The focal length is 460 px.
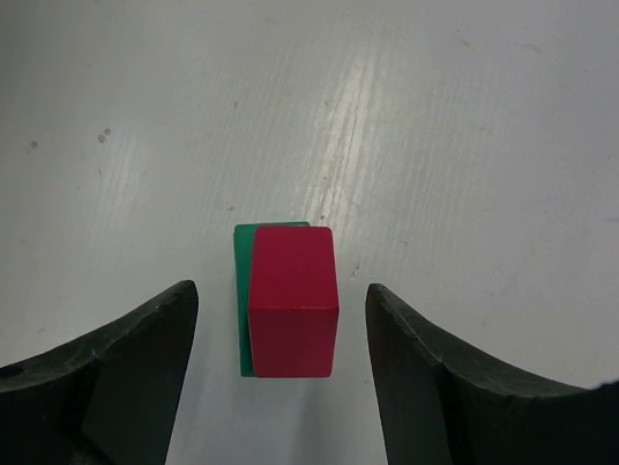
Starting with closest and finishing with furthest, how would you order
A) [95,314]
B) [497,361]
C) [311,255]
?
1. [497,361]
2. [311,255]
3. [95,314]

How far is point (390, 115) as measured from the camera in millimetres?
256

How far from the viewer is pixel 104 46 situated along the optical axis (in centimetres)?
25.4

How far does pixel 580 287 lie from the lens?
253 mm

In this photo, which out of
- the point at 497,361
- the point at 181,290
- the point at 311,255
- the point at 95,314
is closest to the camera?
the point at 497,361

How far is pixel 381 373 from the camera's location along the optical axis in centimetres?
11.9

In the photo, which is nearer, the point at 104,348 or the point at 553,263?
the point at 104,348

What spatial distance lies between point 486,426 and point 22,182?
272 millimetres

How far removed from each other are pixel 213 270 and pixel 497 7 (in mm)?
220

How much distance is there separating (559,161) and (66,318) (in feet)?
0.947

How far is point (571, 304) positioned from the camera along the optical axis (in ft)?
0.829

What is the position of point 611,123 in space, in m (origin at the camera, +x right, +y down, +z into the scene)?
(0.171, -0.062, 0.259)

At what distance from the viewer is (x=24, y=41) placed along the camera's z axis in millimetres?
253

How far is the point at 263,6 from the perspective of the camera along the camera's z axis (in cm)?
25.8

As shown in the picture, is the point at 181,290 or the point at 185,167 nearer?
the point at 181,290

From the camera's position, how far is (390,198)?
253mm

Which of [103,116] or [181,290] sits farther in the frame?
[103,116]

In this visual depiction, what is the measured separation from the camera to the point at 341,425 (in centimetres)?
24.6

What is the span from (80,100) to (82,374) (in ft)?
0.733

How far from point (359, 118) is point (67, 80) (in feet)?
0.549

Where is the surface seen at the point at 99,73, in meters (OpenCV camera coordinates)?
(-0.119, -0.090, 0.253)

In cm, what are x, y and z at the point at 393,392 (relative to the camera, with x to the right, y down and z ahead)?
(1.9, 3.7, 10.6)

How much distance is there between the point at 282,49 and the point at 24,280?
0.194 metres
